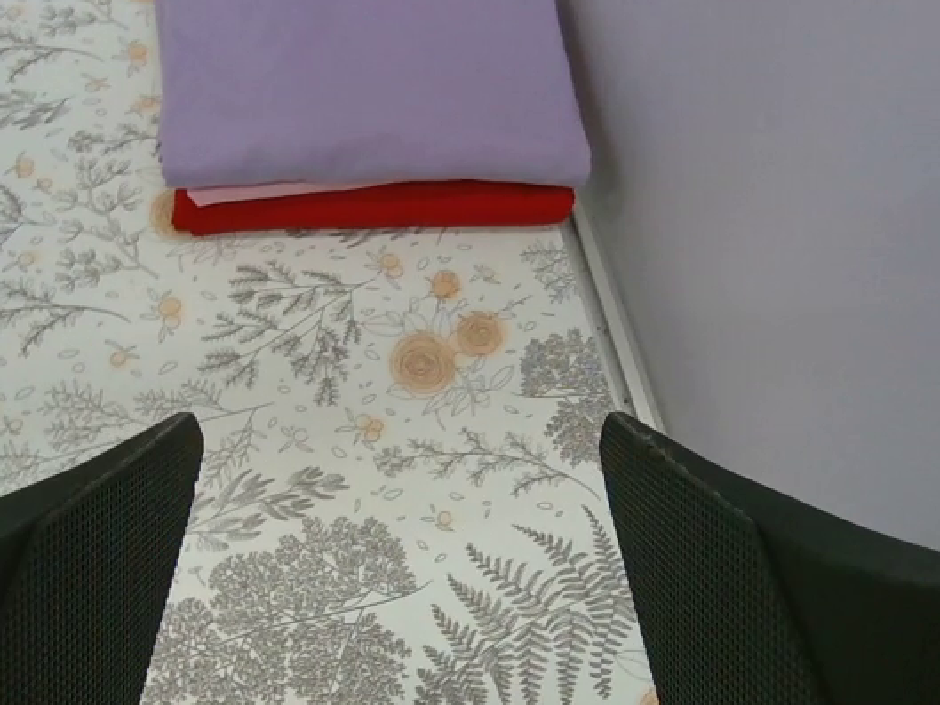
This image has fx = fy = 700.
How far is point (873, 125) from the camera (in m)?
0.28
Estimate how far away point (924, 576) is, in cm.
6.6
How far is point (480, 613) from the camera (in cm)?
37.6
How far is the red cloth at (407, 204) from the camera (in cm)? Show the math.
True size: about 25.3 cm
Edge pixels: (172, 212), (572, 200)
Apparent size = sqrt((572 - 172)^2 + (212 - 200)^2) = 400 px
Distance from the camera = focal length * true size / apparent size = 700 * 25.3 / 400 = 44.3 cm
